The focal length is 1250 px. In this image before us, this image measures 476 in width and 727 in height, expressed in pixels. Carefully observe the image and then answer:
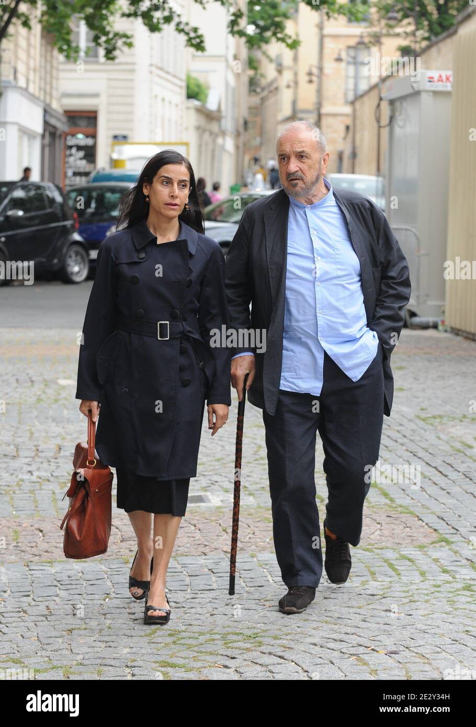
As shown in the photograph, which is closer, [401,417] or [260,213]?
[260,213]

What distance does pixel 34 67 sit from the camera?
37250 mm

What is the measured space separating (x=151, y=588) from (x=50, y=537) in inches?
56.2

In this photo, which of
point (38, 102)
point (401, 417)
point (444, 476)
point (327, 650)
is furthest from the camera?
point (38, 102)

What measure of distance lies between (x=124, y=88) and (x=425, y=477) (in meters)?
43.2

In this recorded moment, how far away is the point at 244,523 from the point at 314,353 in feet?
5.74

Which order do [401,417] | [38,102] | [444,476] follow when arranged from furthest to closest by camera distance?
1. [38,102]
2. [401,417]
3. [444,476]

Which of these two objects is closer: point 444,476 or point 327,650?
point 327,650

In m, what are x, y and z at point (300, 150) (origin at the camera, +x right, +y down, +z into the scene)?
(0.25, -0.84, 4.90)

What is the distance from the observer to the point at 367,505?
697 cm

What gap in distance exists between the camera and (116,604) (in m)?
5.16

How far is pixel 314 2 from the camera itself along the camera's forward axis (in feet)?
74.7

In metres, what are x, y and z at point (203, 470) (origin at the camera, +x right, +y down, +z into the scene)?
(-0.22, 0.67, 7.86)

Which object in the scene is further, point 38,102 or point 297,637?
point 38,102

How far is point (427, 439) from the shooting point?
8812mm

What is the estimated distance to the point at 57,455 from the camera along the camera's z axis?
8258mm

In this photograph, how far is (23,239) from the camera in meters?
22.3

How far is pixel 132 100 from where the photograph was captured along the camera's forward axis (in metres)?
49.0

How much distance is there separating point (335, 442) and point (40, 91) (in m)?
35.4

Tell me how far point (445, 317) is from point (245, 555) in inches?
409

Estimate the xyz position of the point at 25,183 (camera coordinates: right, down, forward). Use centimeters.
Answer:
(-384, -327, 2261)

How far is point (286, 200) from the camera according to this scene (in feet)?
16.8

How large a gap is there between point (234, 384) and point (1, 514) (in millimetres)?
2072
